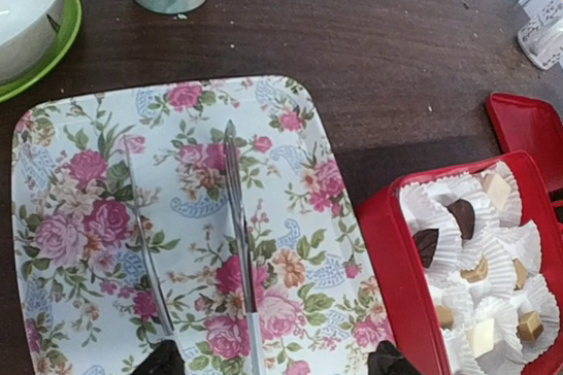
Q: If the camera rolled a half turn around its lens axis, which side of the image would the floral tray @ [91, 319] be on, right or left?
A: right
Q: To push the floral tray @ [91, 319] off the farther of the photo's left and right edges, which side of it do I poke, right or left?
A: left
